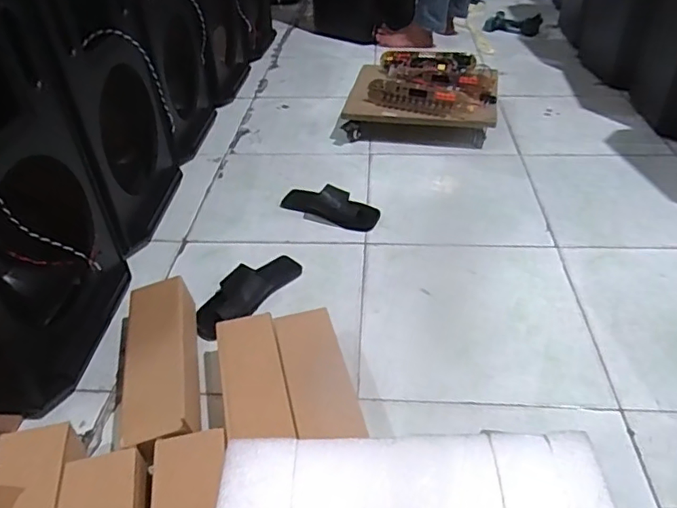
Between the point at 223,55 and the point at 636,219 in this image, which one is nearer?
the point at 636,219

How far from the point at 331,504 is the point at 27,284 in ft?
2.33

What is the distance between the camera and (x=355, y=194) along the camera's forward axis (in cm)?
127.1

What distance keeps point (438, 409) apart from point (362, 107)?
91.1 centimetres

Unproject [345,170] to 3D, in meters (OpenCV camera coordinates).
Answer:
(0.017, -0.213, 1.375)

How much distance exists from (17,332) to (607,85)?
172.5 cm

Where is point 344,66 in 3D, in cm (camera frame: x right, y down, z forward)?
(2.2, -66.8, 192.2)

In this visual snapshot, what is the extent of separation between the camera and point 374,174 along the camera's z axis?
1354mm

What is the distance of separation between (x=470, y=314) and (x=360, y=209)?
36.3 cm

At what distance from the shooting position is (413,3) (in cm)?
210.0

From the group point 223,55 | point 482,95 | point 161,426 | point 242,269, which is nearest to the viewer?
point 161,426

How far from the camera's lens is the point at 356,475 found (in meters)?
0.41

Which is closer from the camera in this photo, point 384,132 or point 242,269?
point 242,269

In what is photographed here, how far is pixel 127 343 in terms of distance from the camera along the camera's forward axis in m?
0.87

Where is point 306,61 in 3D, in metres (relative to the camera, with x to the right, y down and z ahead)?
(-0.117, -0.708, 1.979)

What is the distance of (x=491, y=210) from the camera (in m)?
1.21

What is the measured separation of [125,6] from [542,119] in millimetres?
1127

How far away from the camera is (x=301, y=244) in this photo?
45.67 inches

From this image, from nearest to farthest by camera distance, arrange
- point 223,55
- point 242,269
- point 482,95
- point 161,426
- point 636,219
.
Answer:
1. point 161,426
2. point 242,269
3. point 636,219
4. point 482,95
5. point 223,55

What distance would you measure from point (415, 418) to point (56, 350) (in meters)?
0.57

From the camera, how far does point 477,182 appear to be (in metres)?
1.31

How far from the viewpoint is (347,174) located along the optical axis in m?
1.36

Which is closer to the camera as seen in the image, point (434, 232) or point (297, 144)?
point (434, 232)
